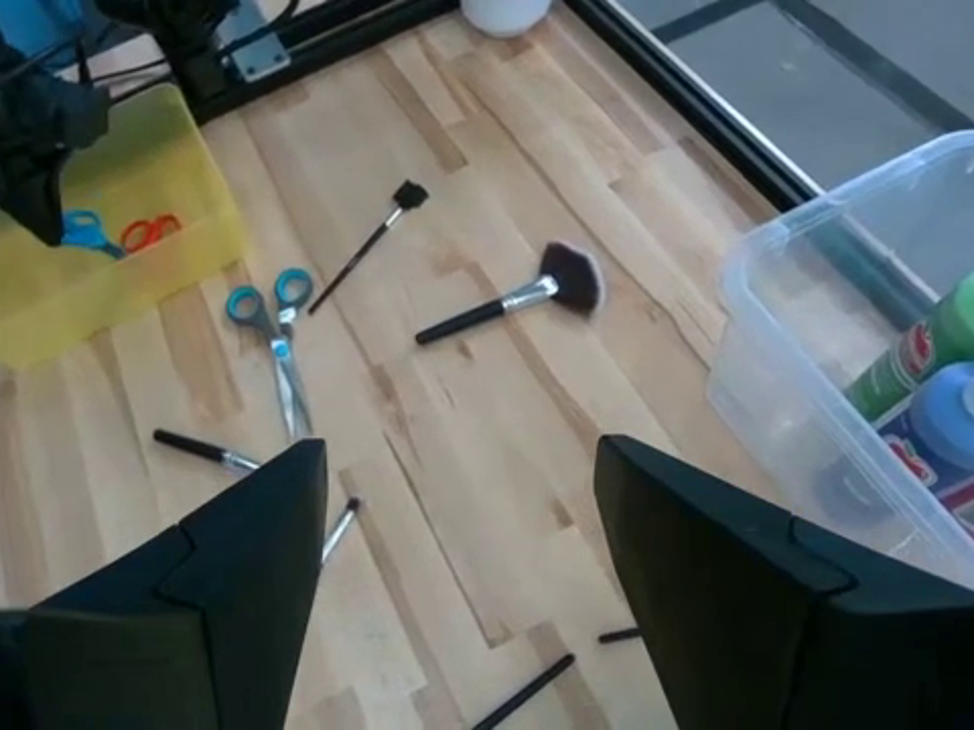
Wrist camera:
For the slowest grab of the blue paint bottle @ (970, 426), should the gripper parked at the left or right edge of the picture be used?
left
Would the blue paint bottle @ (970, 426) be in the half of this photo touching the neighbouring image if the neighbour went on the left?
no
